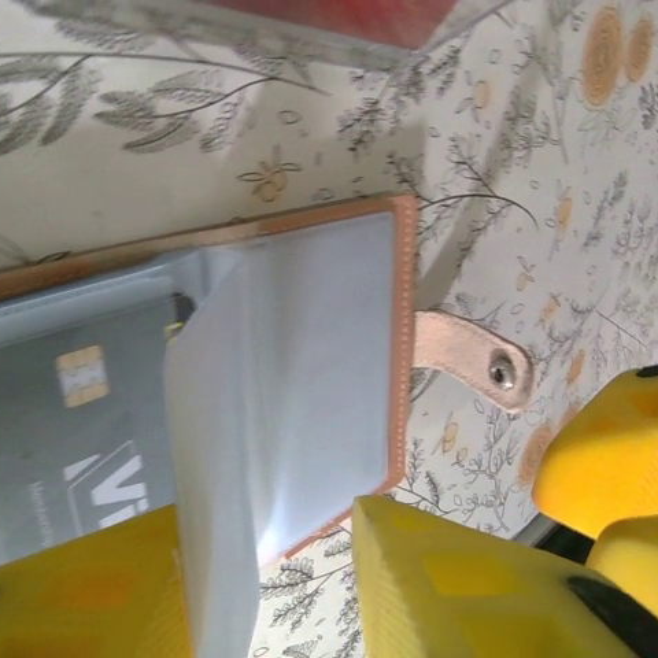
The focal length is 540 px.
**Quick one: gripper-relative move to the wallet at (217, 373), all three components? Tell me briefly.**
Estimate: 0.011 metres left, 0.023 metres up and 0.013 metres forward.

